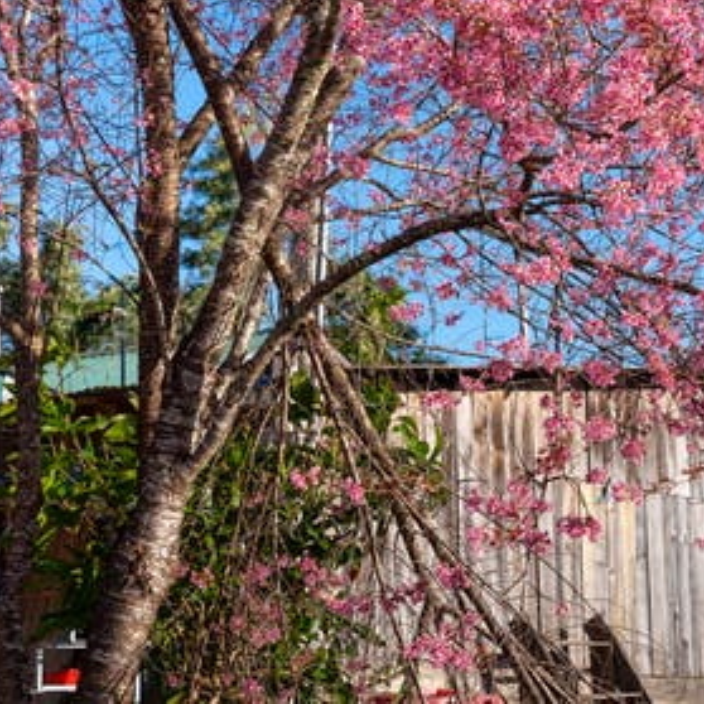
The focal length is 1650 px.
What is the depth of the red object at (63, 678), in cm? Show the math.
Opposite edges: (42, 677), (80, 678)
True span ≈ 22.5 cm
Span in pixels = √((80 − 42)² + (678 − 677)²) = 38 px
Depth = focal length × true span ÷ span in pixels = 1650 × 22.5 ÷ 38 = 977.0 cm
